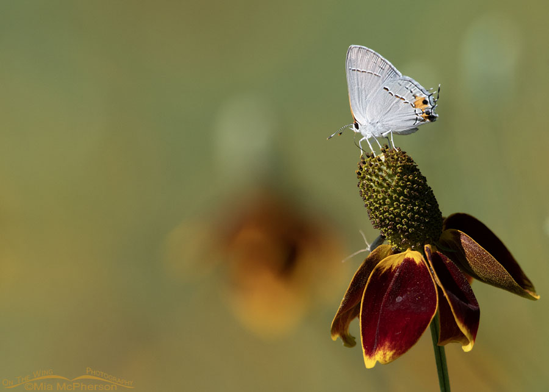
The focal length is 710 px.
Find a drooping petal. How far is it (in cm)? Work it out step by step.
Pixel: (396, 306)
Edges: (373, 366), (415, 252)
Size in pixels = √((415 − 373)² + (366 − 252)²) = 121 px
Real size ≈ 2.2 cm
Depth = focal length × real size ÷ size in pixels = 710 × 2.2 ÷ 121 = 12.9 cm
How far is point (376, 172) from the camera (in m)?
0.137
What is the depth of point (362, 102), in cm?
15.1
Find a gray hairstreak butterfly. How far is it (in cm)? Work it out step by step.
Pixel: (383, 97)
Edges: (346, 61), (416, 129)
Size in pixels = √((416 − 346)² + (129 − 61)²) = 98 px
Real size ≈ 2.0 cm
Depth = focal length × real size ÷ size in pixels = 710 × 2.0 ÷ 98 = 14.5 cm
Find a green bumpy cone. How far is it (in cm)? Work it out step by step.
Pixel: (399, 199)
Edges: (372, 154), (424, 243)
Size in pixels = √((424 − 372)² + (243 − 154)²) = 103 px
Real size ≈ 2.0 cm
Depth = focal length × real size ÷ size in pixels = 710 × 2.0 ÷ 103 = 13.8 cm
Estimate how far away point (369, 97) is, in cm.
15.0
